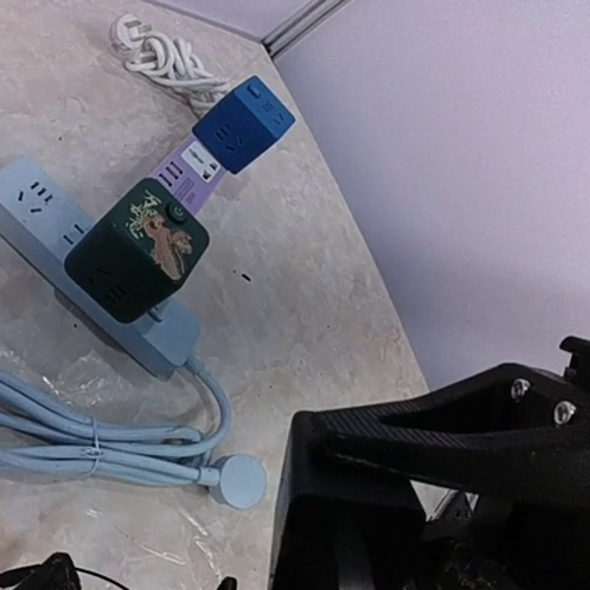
[request] Looking from the bottom of the picture upward, is the blue cube @ (242, 123) seen later than the light blue power strip?
[reply] yes
[request] If the blue cube @ (242, 123) were spun around to face directly toward the dark green cube adapter, which side of the picture would it be facing, right or left?
[reply] left
[request] If the dark green cube adapter and the light blue power strip exchange spots in this image, where does the dark green cube adapter sit relative to the light blue power strip, right or left?
[reply] left
[request] Sorting the light blue power strip and the black block @ (358, 536) by pixel x in ascending order, which comes first, the black block @ (358, 536) or the light blue power strip?
[reply] the light blue power strip
[request] Considering only the light blue power strip and the black block @ (358, 536), is the black block @ (358, 536) in the foreground or the background?
[reply] the foreground
[request] If depth keying removed only the more distant of the blue cube @ (242, 123) and the dark green cube adapter, would the dark green cube adapter stay in the picture?
[reply] yes
